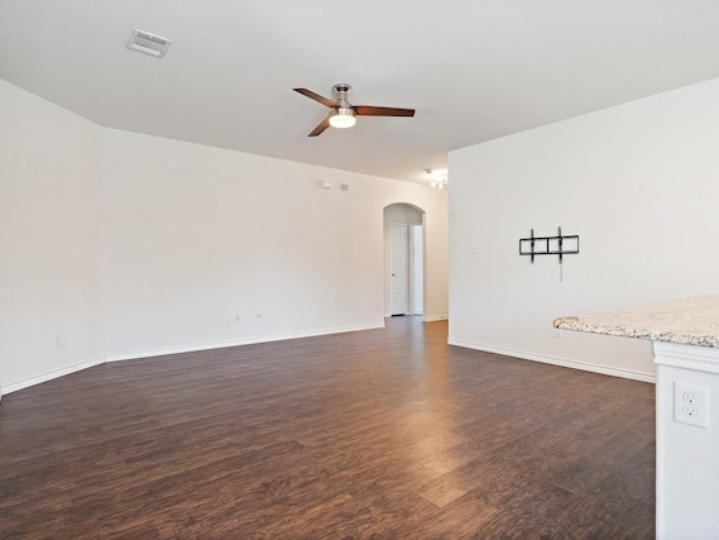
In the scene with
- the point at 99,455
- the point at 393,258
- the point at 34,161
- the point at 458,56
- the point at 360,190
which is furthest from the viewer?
the point at 393,258

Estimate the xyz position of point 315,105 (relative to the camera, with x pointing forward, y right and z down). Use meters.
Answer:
(4.10, -0.43, -1.60)

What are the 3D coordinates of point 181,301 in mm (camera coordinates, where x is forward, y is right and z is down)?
(5305, -2269, 402)

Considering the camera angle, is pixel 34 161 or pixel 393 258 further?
pixel 393 258

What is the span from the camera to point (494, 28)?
9.27ft

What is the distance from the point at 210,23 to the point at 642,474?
364 cm

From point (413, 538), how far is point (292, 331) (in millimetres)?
4880

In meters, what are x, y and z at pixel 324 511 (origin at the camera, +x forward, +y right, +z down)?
(1.86, -0.16, 1.07)

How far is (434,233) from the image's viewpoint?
8.40m

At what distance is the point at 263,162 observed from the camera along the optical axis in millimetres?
6064

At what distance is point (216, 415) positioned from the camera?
121 inches

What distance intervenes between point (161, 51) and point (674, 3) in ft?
11.1

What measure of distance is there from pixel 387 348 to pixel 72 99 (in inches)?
174

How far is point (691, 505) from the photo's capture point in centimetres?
122

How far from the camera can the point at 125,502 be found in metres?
1.92

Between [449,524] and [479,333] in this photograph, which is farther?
[479,333]

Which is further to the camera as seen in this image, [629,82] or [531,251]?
[531,251]

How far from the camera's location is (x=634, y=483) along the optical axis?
2.11m

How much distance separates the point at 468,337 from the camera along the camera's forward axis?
5593 mm

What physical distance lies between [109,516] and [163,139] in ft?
14.8

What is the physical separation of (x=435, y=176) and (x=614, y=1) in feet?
15.5

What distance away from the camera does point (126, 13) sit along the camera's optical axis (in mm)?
2616

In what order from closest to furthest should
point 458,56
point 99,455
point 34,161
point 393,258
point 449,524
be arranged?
point 449,524 → point 99,455 → point 458,56 → point 34,161 → point 393,258
